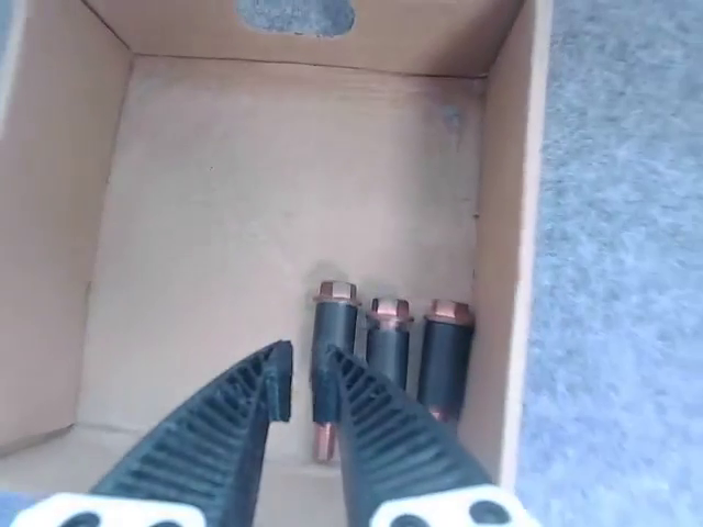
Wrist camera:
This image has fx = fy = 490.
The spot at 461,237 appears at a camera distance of twenty-one centimetres.
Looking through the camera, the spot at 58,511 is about seven centimetres away.
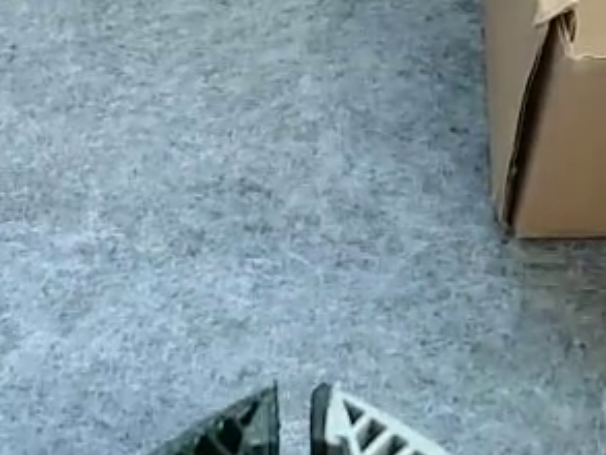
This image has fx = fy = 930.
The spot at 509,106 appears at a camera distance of eighteen centimetres.
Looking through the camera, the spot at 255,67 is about twenty-four centimetres away.
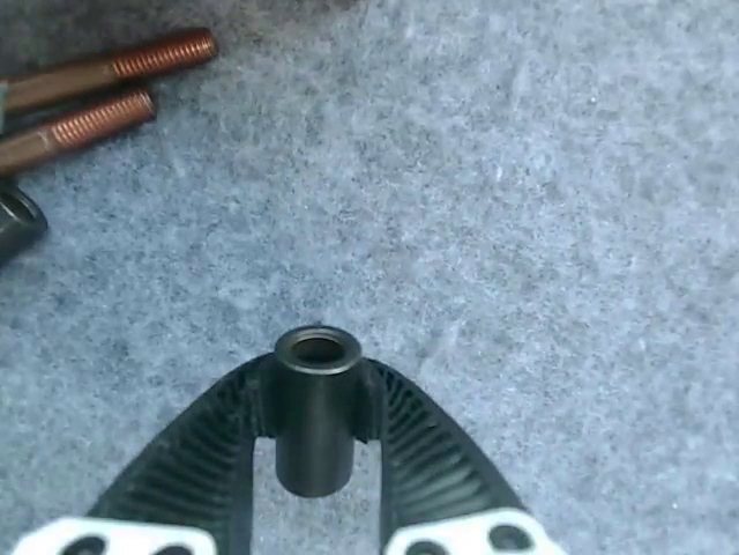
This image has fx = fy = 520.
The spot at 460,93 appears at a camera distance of fifteen centimetres.
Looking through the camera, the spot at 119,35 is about sixteen centimetres away.
